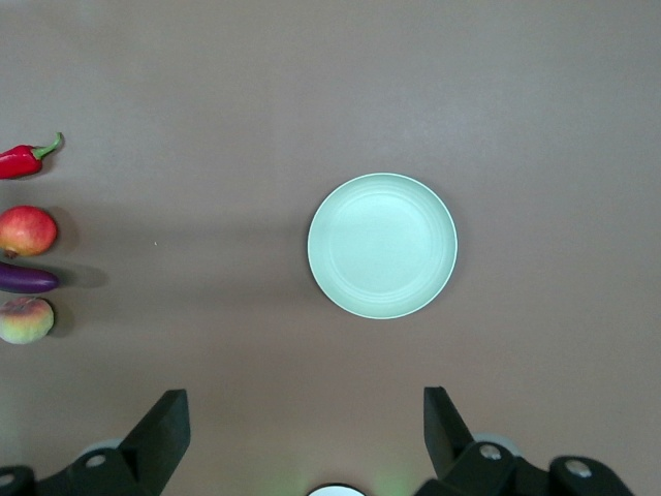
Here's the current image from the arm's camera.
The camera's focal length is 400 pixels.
How far does the point at x=626, y=111 lie from the point of view of this shot (centimetres)? No need to be exact. Leave out the unit. 56
Quick one: the point at x=203, y=473 nearer the lens than the point at x=22, y=241? Write 1 for yes and 0 for no. 0
Tell me how far into the scene the point at x=410, y=115 sits, measured from the camera. Answer in centimetres. No need to be exact. Leave out the unit. 58
In this picture, how far from the camera is the point at x=557, y=413 (centimetres)? No need to be exact. Leave out the unit. 66
Looking at this photo, what's the depth of the point at x=187, y=97 (centimetres)? No need to be exact. Leave out the unit. 60
Checking: how far is the point at x=275, y=235 from my camera right now (centimetres)? No need to be exact. Leave out the unit. 63
Estimate the true distance between the point at x=275, y=235 and the point at x=22, y=241. Answer in centimetres. No need to be exact. Leave out the unit. 38
